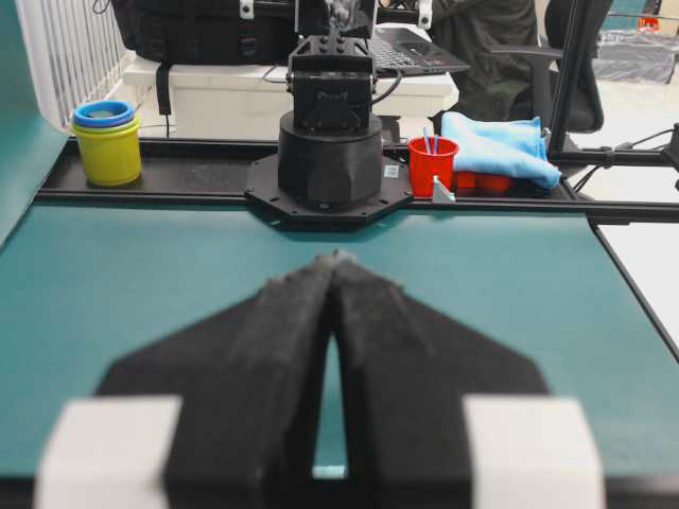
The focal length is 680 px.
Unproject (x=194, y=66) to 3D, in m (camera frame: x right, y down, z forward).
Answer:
(-0.214, -0.297, 1.090)

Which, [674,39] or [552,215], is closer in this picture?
[552,215]

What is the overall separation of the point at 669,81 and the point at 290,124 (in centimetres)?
325.9

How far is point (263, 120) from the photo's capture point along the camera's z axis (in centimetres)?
111.3

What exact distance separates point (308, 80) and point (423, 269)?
167mm

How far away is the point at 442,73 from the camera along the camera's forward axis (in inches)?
39.80

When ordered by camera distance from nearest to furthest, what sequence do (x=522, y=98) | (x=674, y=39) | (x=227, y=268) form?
(x=227, y=268), (x=522, y=98), (x=674, y=39)

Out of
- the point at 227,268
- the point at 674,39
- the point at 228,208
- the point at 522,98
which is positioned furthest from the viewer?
the point at 674,39

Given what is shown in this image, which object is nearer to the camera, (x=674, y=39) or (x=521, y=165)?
(x=521, y=165)

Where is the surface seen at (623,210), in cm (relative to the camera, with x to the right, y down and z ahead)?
(27.5, -3.7, 62.5)

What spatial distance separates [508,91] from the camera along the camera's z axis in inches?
71.68

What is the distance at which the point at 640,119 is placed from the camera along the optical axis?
2.77 m

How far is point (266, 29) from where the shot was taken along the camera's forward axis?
1074 mm

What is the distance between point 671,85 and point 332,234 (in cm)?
322.8

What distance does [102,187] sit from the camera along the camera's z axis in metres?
0.63

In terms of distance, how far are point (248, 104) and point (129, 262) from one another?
0.64 m

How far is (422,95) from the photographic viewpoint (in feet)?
3.32

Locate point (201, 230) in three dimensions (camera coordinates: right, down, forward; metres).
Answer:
(-0.104, -0.016, 0.555)

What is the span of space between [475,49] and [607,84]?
5.522 feet

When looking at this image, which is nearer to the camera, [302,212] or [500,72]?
[302,212]

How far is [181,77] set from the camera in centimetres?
107.2

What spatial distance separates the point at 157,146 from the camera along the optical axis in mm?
698

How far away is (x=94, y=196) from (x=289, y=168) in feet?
0.59
